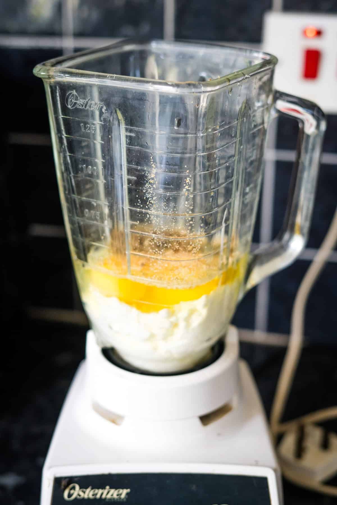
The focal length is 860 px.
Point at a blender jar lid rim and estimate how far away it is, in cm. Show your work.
Location: (170, 85)
Edge pixels: (33, 69), (276, 63)
Size in the image = sqrt((276 - 33)**2 + (69 - 63)**2) = 243 px
True size ~ 14.2 cm
Depth = focal length * true size / size in the image = 860 * 14.2 / 243 = 50.3 cm
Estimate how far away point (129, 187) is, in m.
0.523
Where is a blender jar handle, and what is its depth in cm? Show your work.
Location: (297, 189)
Edge pixels: (249, 289), (311, 102)
Size in the image = sqrt((311 - 249)**2 + (289 - 102)**2) = 197 px
True size ~ 12.9 cm
Depth = focal length * true size / size in the image = 860 * 12.9 / 197 = 56.3 cm
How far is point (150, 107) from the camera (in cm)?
50.2
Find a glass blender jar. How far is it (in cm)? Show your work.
Location: (170, 190)
Edge pixels: (168, 371), (173, 43)
Size in the image = sqrt((173 - 168)**2 + (371 - 43)**2) = 328 px
True size ~ 20.5 cm
Depth = focal length * true size / size in the image = 860 * 20.5 / 328 = 53.8 cm
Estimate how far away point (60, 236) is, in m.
0.797
